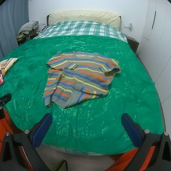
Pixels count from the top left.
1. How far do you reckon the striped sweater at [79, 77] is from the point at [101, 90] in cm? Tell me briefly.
Looks like 12.1 centimetres.
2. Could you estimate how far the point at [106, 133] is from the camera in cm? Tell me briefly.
Close to 24.9 centimetres.
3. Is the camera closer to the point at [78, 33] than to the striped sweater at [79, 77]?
no
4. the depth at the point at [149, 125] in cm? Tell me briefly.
Looks like 24.8 centimetres.
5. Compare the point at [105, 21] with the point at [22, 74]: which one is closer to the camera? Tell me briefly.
It's the point at [22, 74].
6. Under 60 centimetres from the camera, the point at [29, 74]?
yes
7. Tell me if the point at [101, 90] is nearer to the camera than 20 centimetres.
no
